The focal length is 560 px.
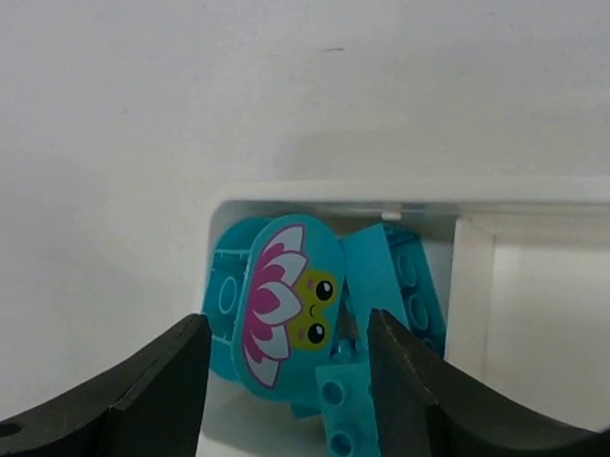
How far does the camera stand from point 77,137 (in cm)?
36.4

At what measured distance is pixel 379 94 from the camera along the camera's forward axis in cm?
23.5

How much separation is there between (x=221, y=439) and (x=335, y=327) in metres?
0.057

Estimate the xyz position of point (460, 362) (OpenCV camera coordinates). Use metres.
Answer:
(0.049, 0.042, 0.170)

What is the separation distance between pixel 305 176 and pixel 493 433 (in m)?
0.194

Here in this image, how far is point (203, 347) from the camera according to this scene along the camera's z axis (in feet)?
0.448

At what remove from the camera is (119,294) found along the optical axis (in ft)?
1.058

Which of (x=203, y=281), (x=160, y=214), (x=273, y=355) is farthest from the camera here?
(x=160, y=214)

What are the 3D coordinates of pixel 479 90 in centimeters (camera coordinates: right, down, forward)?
(6.6, -5.2, 21.1)

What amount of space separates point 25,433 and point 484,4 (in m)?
0.209

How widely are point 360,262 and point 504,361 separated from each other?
61 millimetres

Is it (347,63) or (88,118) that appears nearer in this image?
(347,63)

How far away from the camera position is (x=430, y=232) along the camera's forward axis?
0.663 feet

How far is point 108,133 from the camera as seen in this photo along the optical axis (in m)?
0.345

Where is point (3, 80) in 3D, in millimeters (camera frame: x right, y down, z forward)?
(-234, -115, 432)

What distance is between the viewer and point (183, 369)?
0.116 metres

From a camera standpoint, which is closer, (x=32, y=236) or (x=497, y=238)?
(x=497, y=238)

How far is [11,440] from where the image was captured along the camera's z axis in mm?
67

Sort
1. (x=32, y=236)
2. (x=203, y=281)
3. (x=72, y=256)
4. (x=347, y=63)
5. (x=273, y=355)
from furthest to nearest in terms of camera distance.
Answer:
(x=32, y=236) → (x=72, y=256) → (x=347, y=63) → (x=203, y=281) → (x=273, y=355)

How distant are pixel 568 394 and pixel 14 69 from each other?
431mm

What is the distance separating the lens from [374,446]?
159 millimetres

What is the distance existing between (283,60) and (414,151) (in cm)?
8.6

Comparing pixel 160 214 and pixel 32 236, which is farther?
pixel 32 236
